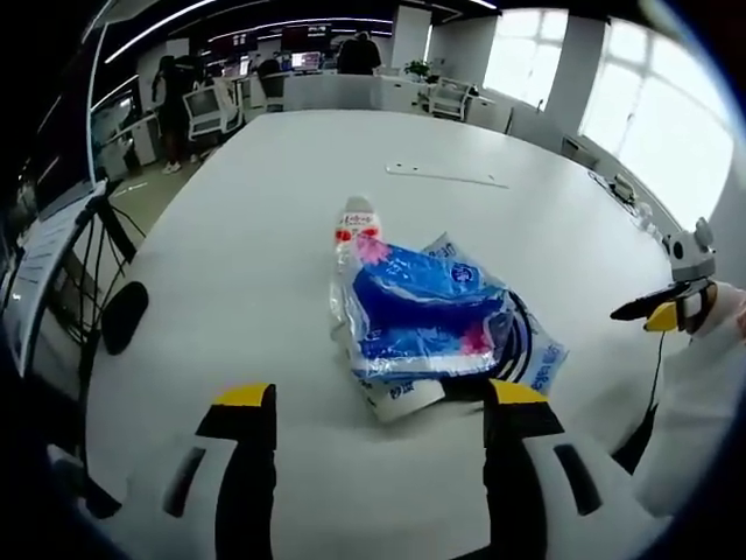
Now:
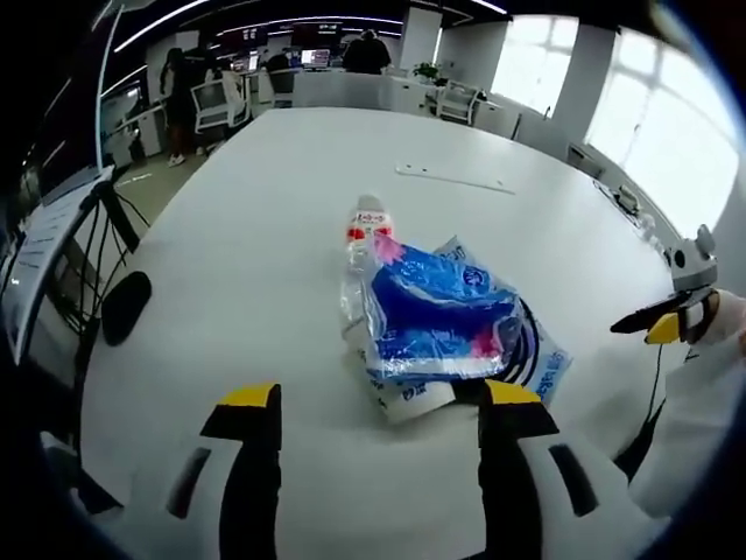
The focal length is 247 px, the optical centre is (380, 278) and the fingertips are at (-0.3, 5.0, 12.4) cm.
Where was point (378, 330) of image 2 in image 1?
[360, 331]
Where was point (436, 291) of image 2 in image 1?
[420, 289]
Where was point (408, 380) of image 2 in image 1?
[394, 379]
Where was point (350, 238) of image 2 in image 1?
[338, 240]
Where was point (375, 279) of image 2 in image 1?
[356, 280]
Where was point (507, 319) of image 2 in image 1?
[497, 314]
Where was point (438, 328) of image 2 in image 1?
[425, 326]
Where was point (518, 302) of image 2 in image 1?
[507, 297]
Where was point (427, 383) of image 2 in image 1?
[414, 381]
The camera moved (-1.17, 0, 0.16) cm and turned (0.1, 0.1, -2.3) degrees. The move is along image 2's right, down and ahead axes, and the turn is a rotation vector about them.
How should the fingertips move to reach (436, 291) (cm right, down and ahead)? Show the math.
Match in image 1: (420, 289)
Lens distortion: small
With the camera's turn undone = (420, 289) rotated by (-0.1, -0.1, 2.3) degrees = (419, 291)
Shift in x = 419 - 436 = -17 px
Pixels from centre = 419 - 380 = 39 px
Depth = (focal length * move right - pixels from centre * move ahead) / shift = (247 * (-1.17) - 39 * 0.16) / (-17) = (-288.99 - 6.24) / (-17) = -295.23 / (-17) = 17.4 cm
Right of the camera = (x - centre x) * depth / focal length = (436 - 380) * 17.4 / 247 = 3.9 cm
Down from the camera = (y - centre y) * depth / focal length = (291 - 278) * 17.4 / 247 = 0.9 cm
From the fingertips = (right, down, depth) - fingertips = (3.9, 0.9, 17.4) - (-0.3, 5.0, 12.4) = (4.2, -4.1, 5.0) cm
Between the fingers? no
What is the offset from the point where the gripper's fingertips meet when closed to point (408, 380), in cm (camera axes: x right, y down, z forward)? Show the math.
Match in image 1: (394, 379)
Lens distortion: too large to triangulate
Depth: about 14.9 cm
Right of the camera: about 1.8 cm
Down from the camera: about 6.6 cm
From the fingertips = (right, down, depth) - fingertips = (1.8, 6.6, 14.9) - (-0.3, 5.0, 12.4) = (2.1, 1.6, 2.5) cm
Between the fingers? no
